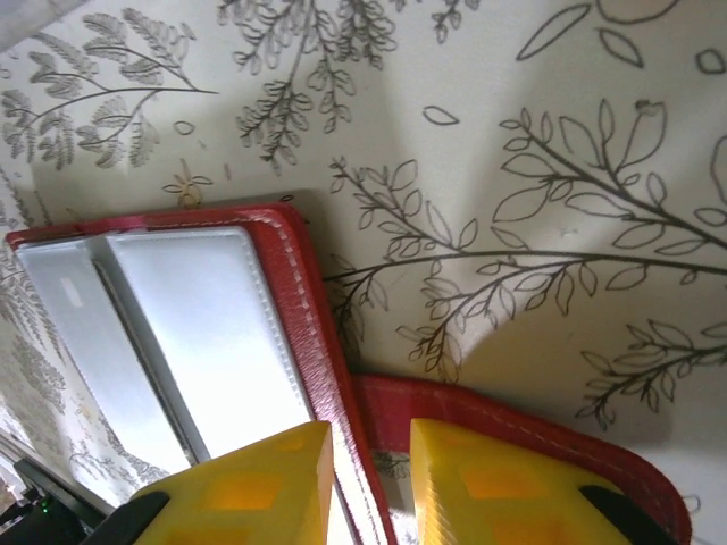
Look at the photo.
The left-right offset of the red card holder at <274, 226> with respect to the end effector is 1.8 centimetres left.
Ignoring sideways offset, the red card holder at <274, 226> is ahead of the fingertips along the gripper's axis by 0.9 centimetres.
The TCP, moving up or down in the tool frame to center on the red card holder at <274, 226>, needs to go 4.4 centimetres up.
